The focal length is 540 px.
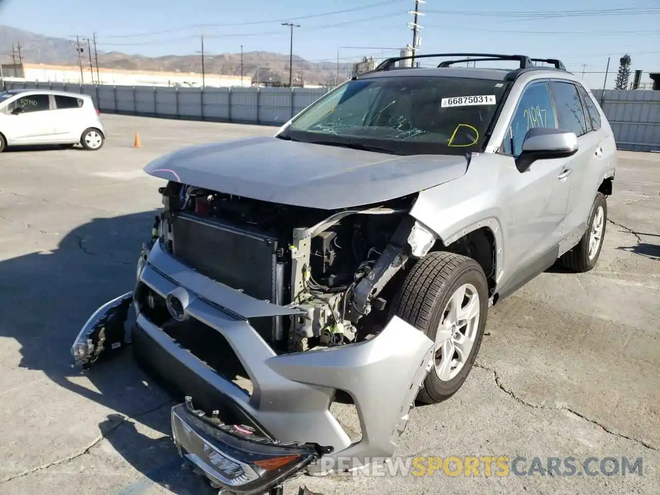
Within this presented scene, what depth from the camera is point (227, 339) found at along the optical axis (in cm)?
253

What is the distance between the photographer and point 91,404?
10.2ft

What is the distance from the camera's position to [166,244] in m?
3.36

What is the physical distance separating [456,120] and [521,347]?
1.70 m

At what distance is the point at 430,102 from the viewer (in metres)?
3.87

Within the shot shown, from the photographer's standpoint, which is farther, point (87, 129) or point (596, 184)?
point (87, 129)

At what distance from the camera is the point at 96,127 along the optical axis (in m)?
15.3

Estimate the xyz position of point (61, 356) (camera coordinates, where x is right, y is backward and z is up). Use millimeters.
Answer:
(-1804, -3621, -732)

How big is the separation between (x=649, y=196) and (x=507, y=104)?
8453 millimetres

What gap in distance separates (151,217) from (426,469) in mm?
5865

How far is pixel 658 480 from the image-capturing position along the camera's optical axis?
261cm

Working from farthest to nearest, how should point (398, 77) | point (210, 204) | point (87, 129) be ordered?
point (87, 129)
point (398, 77)
point (210, 204)

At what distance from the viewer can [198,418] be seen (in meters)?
2.46

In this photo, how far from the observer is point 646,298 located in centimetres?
501

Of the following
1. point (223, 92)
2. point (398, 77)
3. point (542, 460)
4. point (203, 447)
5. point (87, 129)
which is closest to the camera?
point (203, 447)

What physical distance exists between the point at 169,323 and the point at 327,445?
4.28 ft

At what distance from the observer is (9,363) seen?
3.52m

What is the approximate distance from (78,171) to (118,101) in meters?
32.4

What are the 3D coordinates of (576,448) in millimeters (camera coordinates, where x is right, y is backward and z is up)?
(1291, -2830, -1053)

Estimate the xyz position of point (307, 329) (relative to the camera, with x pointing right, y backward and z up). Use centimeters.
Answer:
(-11, -255, -39)

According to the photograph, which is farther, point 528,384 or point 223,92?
point 223,92

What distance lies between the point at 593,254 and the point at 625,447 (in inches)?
127

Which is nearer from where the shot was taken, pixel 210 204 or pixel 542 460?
pixel 542 460
